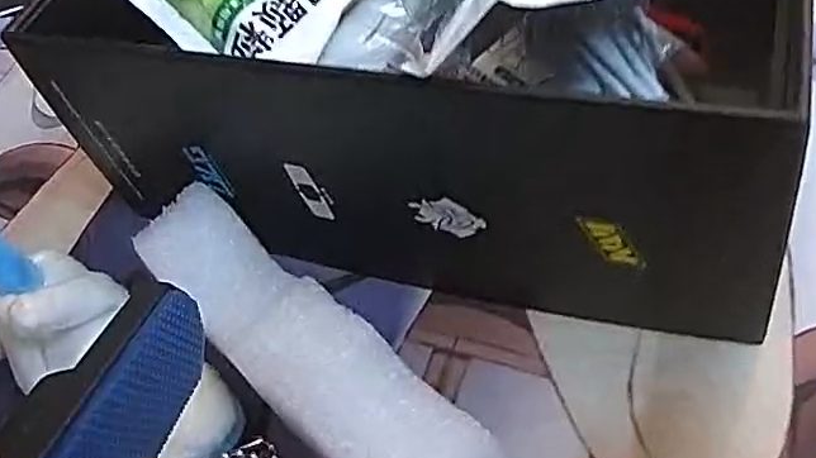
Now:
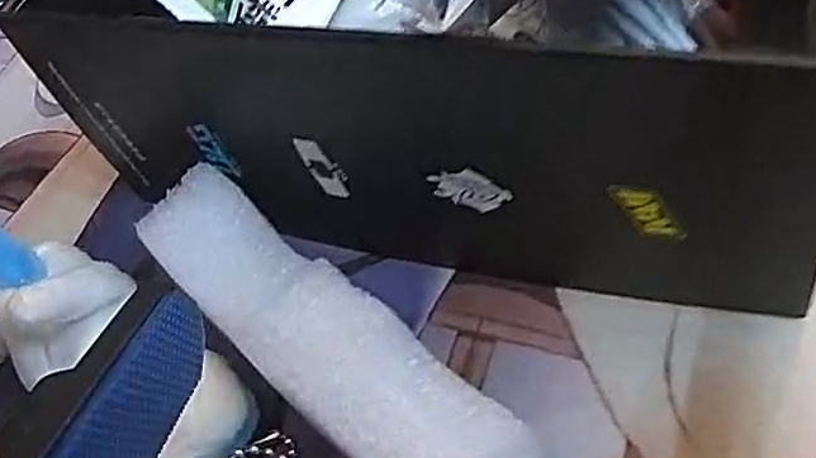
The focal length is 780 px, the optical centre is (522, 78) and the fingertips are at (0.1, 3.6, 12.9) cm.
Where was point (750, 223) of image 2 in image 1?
[708, 256]
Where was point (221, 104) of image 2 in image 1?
[216, 128]
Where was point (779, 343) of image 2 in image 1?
[737, 368]
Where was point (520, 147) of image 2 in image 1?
[496, 180]
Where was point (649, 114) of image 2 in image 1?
[617, 155]
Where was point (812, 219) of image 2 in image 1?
[767, 256]
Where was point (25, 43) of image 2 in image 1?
[31, 62]
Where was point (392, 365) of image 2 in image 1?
[373, 378]
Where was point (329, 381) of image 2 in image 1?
[314, 391]
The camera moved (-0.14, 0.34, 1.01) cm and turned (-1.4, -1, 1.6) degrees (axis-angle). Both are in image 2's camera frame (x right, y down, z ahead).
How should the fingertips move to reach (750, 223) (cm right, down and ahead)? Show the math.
In image 1: (708, 256)
Lens distortion: small
Without the rotation = (708, 256) rotated by (1.4, 1, -1.6) degrees = (726, 231)
Disparity in x = 726 - 750 = -24 px
Pixels from centre = 726 - 522 = 204 px
Depth = (focal length * move right - pixels from centre * move ahead) / disparity = (780 * (-0.14) - 204 * 1.01) / (-24) = (-109.2 - 206.04) / (-24) = -315.24 / (-24) = 13.1 cm
Right of the camera: about 4.0 cm
Down from the camera: about 2.5 cm
Offset = (right, down, depth) - fingertips = (4.0, 2.5, 13.1) - (0.1, 3.6, 12.9) = (3.9, -1.1, 0.2) cm
If I closed now, would that point be between the fingertips? maybe
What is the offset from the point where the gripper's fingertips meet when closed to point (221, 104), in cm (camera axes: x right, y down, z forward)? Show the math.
In image 1: (216, 128)
Lens distortion: too large to triangulate
Depth: about 14.4 cm
Right of the camera: about -5.9 cm
Down from the camera: about 0.5 cm
Offset = (right, down, depth) - fingertips = (-5.9, 0.5, 14.4) - (0.1, 3.6, 12.9) = (-6.0, -3.1, 1.5) cm
If I closed now, would that point be between the fingertips? no
